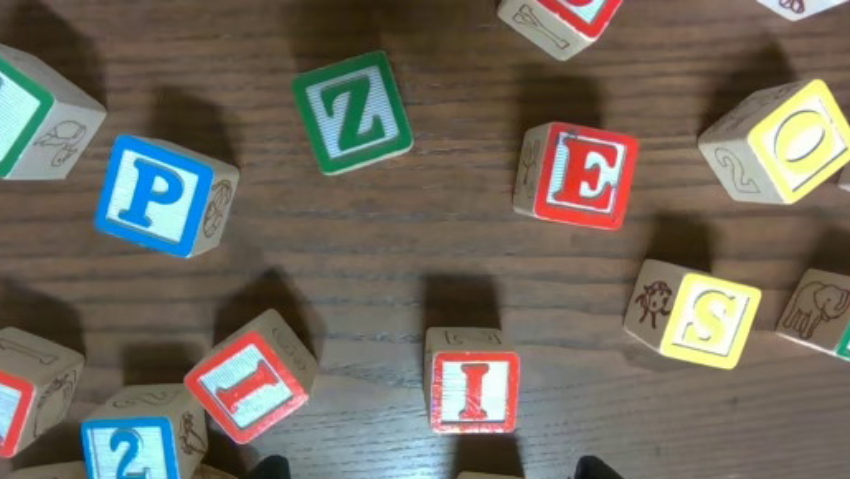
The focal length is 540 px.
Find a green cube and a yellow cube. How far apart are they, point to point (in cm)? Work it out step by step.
Green cube: pixel (347, 96), depth ~ 15.9 cm
Yellow cube: pixel (695, 308), depth ~ 18.3 cm
Offset in the image plane ~ 13.2 cm
Depth offset = 18.3 - 15.9 = 2.4 cm
Total distance = sqrt(offset in the image plane**2 + depth offset**2) = sqrt(13.2**2 + 2.4**2) = 13.4 cm
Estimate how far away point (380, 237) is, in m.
0.199
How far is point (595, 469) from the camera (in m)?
0.086
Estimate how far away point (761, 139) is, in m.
0.171
